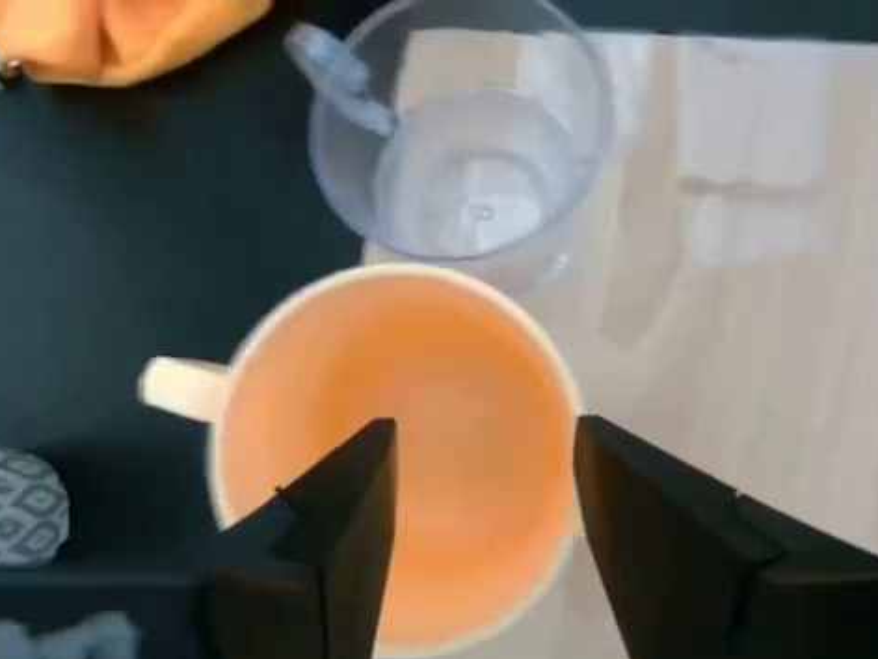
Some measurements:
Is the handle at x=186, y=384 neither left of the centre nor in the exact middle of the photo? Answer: no
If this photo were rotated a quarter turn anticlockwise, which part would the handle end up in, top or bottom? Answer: bottom
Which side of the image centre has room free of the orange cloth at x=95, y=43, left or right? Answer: right
